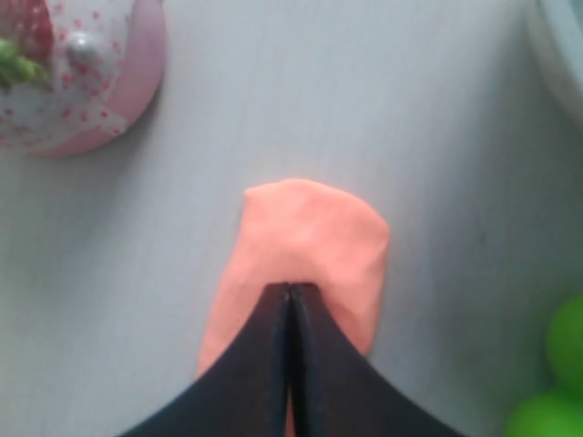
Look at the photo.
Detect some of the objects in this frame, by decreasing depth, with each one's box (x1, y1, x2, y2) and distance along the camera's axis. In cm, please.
- green plastic object: [546, 295, 583, 400], 10.8 cm
- pink floral container: [0, 0, 167, 157], 10.0 cm

